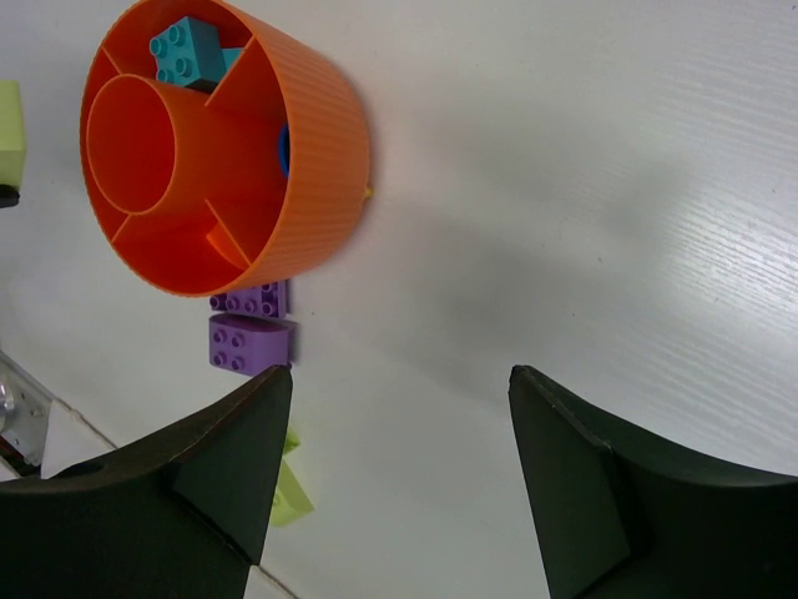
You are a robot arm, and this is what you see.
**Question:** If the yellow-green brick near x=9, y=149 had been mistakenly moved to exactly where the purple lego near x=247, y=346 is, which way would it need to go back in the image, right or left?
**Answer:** left

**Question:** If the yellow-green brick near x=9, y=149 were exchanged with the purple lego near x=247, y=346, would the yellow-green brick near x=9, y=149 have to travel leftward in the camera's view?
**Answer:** no

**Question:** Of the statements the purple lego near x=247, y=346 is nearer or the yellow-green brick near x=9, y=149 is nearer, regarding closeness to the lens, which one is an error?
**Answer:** the purple lego is nearer

